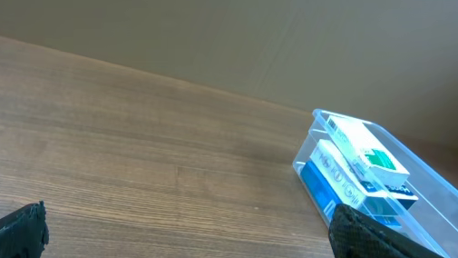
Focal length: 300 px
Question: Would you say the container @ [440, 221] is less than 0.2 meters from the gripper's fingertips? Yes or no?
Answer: no

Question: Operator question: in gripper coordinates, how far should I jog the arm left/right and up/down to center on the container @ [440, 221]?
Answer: 0.302 meters right, 0.199 meters down

